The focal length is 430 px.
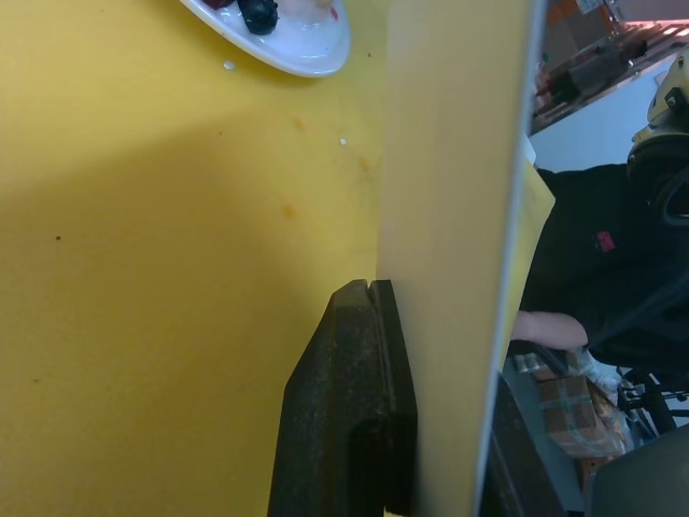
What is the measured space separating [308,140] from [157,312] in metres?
0.095

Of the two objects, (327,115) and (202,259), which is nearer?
(202,259)

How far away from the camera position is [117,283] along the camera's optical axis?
0.309 feet

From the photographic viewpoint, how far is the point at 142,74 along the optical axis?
0.118 meters

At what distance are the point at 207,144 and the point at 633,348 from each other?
1089mm

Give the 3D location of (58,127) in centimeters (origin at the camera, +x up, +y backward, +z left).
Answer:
(3.0, -9.6, 6.7)

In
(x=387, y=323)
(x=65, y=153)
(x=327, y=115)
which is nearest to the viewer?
(x=387, y=323)

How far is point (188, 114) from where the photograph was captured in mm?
126

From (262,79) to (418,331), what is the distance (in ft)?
0.430

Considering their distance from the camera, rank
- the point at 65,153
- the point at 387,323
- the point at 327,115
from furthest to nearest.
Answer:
the point at 327,115 > the point at 65,153 > the point at 387,323

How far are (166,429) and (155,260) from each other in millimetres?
39

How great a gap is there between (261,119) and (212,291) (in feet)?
0.230

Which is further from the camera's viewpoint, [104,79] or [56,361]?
[104,79]

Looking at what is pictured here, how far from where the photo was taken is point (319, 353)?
66 millimetres

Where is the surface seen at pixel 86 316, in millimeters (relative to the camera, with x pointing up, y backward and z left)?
(-12, -87, 55)

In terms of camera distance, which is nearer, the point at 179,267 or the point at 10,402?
the point at 10,402

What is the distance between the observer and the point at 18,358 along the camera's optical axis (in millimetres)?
77

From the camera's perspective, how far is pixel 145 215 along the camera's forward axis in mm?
105

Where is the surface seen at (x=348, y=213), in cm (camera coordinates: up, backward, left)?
(1.8, -16.9, -0.1)

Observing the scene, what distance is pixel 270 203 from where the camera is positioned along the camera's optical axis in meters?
0.139

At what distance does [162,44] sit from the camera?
0.416ft

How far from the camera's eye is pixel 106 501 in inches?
3.11
